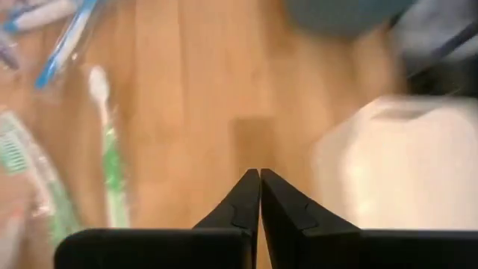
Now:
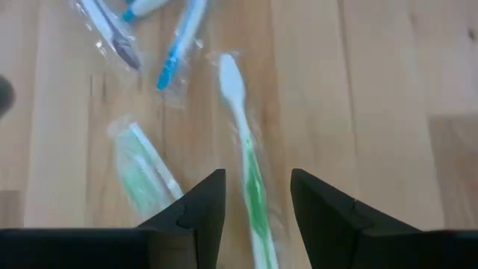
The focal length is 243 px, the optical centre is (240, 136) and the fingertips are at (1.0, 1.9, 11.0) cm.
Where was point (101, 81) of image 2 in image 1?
out of view
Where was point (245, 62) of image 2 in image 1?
[113, 72]
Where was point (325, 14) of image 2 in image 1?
[171, 47]
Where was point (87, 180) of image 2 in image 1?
out of view
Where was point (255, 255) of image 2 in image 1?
[108, 206]
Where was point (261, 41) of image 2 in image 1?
[125, 59]
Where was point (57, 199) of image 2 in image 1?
out of view
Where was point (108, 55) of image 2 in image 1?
out of view
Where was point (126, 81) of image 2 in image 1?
[4, 78]
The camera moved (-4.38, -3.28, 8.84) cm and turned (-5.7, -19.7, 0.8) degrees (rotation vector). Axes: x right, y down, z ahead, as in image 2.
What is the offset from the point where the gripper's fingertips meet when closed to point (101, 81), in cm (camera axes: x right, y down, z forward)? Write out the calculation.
Match in image 1: out of view, so can't triangulate
Estimated depth ≈ 17.2 cm
Right of the camera ≈ -10.0 cm
Down from the camera ≈ -4.0 cm
Offset = (right, down, depth) − fingertips = (-10.0, -4.0, 17.2) − (1.0, 1.9, 11.0) = (-11.0, -5.9, 6.2) cm
Is that point where the fingertips would close? no
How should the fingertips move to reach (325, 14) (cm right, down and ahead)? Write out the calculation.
Match in image 1: (171, 47)
Lens distortion: small
With the camera's turn undone = (171, 47) rotated by (5.7, 19.7, -0.8) degrees = (254, 23)
Disparity in x = 254 − 325 = -71 px
Pixels from centre = 254 − 240 = 14 px
Depth = (focal length × move right − pixels from centre × move ahead) / disparity = (243 × (-4.38) − 14 × 8.84) / (-71) = (-1064.34 − 123.76) / (-71) = -1188.1 / (-71) = 16.7 cm
Right of the camera = (x − centre x) × depth / focal length = (325 − 240) × 16.7 / 243 = 5.8 cm
Down from the camera = (y − centre y) × depth / focal length = (14 − 136) × 16.7 / 243 = -8.4 cm
Offset = (right, down, depth) − fingertips = (5.8, -8.4, 16.7) − (1.0, 1.9, 11.0) = (4.8, -10.3, 5.7) cm
Is that point where the fingertips would close? no
